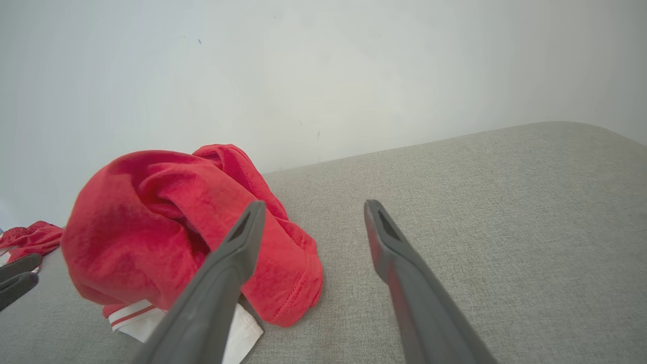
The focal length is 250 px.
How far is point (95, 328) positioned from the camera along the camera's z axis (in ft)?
0.76

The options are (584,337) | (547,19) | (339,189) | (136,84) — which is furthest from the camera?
(136,84)

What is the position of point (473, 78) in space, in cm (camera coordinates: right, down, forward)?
(29.2, -19.8, 47.1)

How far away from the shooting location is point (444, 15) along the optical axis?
0.43m

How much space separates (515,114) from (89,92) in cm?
95.4

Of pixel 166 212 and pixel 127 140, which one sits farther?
pixel 127 140

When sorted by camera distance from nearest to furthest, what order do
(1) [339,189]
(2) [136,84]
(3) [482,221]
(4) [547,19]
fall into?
(3) [482,221]
(1) [339,189]
(4) [547,19]
(2) [136,84]

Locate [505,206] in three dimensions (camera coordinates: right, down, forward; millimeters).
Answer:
(178, 24, 237)

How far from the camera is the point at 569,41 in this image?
0.42 m

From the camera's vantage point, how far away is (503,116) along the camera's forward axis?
49.9cm

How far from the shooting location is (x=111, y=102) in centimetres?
57.1

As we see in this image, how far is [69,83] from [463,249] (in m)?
0.85

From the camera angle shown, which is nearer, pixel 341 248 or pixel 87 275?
pixel 87 275

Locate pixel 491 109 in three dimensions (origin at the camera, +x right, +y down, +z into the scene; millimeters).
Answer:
(344, -145, 496)

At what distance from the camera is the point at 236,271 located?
7.7 cm

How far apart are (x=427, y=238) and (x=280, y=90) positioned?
0.42 meters

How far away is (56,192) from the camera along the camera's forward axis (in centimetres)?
73.2

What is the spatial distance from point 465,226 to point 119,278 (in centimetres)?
27.0

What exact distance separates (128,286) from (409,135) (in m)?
0.53

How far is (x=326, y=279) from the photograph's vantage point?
21.6 centimetres

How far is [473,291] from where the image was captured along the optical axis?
178 millimetres

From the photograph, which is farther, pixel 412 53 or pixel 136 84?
pixel 136 84

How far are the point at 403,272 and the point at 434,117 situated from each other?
1.692 feet
